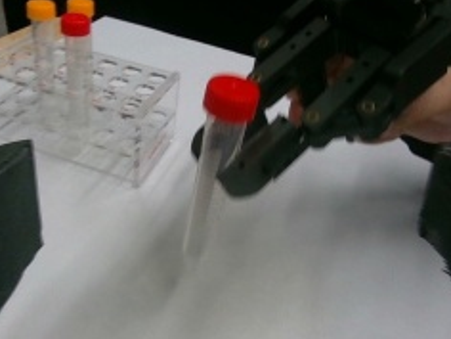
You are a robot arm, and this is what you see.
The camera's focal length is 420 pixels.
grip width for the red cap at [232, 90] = 21 mm.
